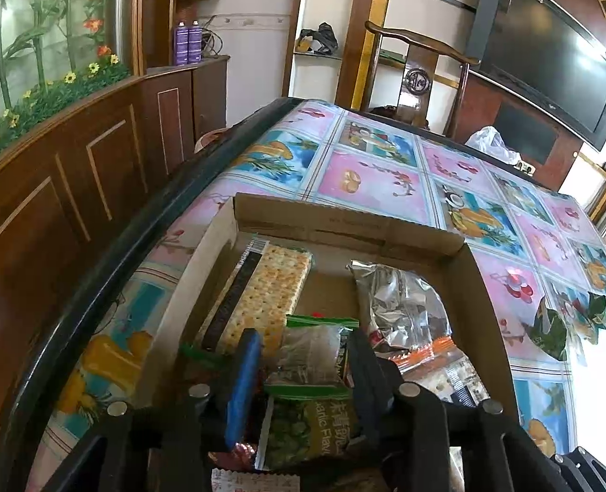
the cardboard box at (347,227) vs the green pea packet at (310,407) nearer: green pea packet
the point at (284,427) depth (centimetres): 10.7
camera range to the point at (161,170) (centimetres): 121.5
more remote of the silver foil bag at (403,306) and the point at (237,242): point at (237,242)
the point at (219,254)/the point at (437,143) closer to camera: point at (219,254)
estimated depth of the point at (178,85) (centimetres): 103.7
